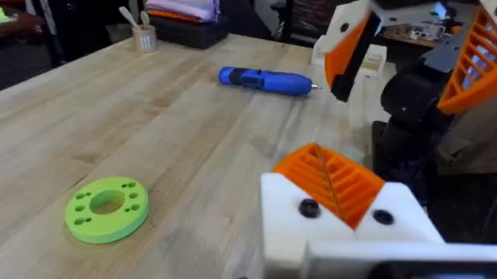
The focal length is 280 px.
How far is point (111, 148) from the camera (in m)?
0.44
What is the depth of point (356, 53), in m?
0.27
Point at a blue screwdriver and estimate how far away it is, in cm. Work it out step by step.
Position in the image: (289, 84)
Edges: (219, 74), (320, 88)
Size in the image = √((320 − 219)² + (88 − 74)²) = 102 px
Actual size ≈ 23.2 cm
Distance = focal length × actual size / size in the image = 280 × 23.2 / 102 = 63.7 cm
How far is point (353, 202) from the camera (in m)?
0.12
